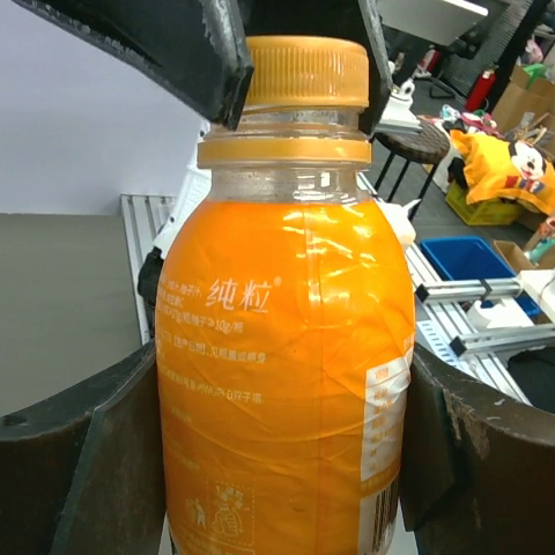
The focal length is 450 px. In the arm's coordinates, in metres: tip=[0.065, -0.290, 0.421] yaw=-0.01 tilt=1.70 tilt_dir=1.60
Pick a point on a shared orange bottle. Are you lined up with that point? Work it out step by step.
Shared orange bottle: pixel (286, 318)
Spot straight below the gripper: (282, 336)
Offset right in the image ~ -0.013 m
Offset up in the image ~ -0.041 m (measured in the arm's xy plane; from this camera angle, the point appears above the landing spot)
Image right, in the arm's axes = (cos(yaw), sin(yaw)) = (cos(-0.01), sin(-0.01)) = (1.000, -0.010)
Image up, in the arm's axes = (-sin(yaw), cos(yaw)) = (0.010, 1.000)
Move = offset right * image right + offset up * image up = -0.013 * (1.000, -0.010) + (-0.041) * (0.010, 1.000) = (-0.013, -0.041) m
Target = tip + move = (0.065, -0.290) + (-0.013, -0.041) = (0.052, -0.331) m
Distance to move = sqrt((-0.013)**2 + (-0.041)**2) = 0.043 m
Lined up (within 0.02 m)? 0.043 >= 0.02, so no
